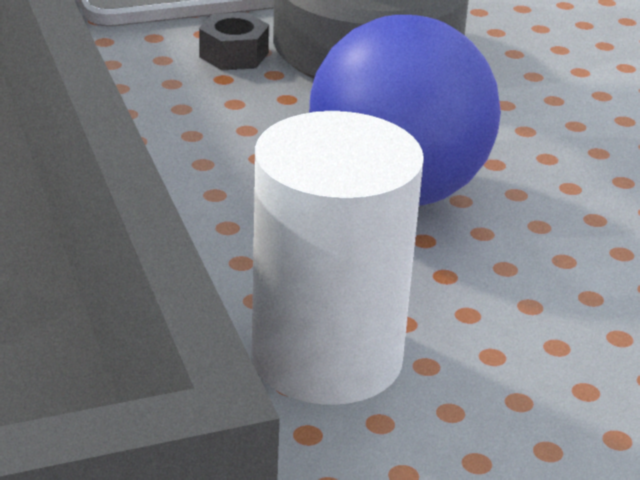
Give the depth of the point at x=167, y=290 relative to the camera. Give it in m. approx. 0.308 meters
How distant is the ball at x=417, y=93 from the cylinder at x=333, y=254 in m? approx. 0.094 meters
depth of the ball at x=417, y=93
Give it in m. approx. 0.437 meters
